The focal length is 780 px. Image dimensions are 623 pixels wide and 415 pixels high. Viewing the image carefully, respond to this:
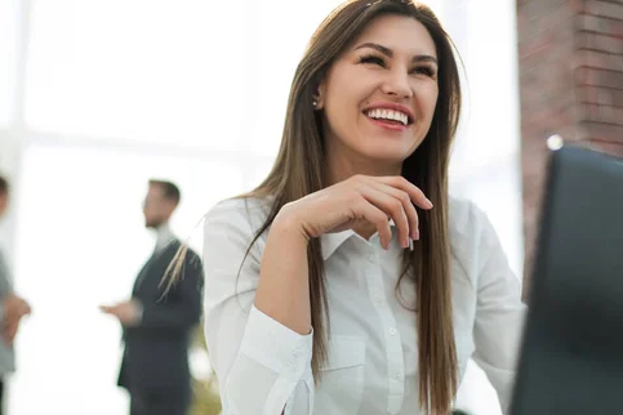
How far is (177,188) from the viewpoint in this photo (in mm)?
3707

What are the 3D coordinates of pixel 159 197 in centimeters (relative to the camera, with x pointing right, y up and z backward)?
(-71, 5, -368)

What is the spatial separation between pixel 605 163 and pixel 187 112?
513cm

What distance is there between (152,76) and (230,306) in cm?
451

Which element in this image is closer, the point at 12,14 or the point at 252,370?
the point at 252,370

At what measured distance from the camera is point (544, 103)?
3052 mm

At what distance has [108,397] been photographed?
5.16 meters

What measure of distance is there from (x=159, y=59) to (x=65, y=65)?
0.62 m

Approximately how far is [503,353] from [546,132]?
1.93 meters

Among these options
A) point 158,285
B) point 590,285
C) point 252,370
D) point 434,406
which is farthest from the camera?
point 158,285

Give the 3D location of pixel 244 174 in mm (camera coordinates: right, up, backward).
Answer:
(-489, 240, -5703)

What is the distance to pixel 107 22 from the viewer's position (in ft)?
17.4

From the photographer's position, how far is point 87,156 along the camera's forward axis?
209 inches

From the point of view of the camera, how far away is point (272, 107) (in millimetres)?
5766

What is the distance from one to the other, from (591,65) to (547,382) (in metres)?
2.66

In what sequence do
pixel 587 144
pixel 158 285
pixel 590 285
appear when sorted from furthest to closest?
pixel 158 285 > pixel 587 144 > pixel 590 285

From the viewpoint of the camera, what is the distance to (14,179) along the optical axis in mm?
5174

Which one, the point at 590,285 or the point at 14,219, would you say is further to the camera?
the point at 14,219

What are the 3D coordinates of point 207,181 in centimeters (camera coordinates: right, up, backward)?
(-74, 19, -558)

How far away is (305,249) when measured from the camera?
95 cm

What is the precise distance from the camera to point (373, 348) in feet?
3.86

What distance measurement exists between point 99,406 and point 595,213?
5040 millimetres

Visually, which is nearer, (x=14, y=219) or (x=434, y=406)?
(x=434, y=406)
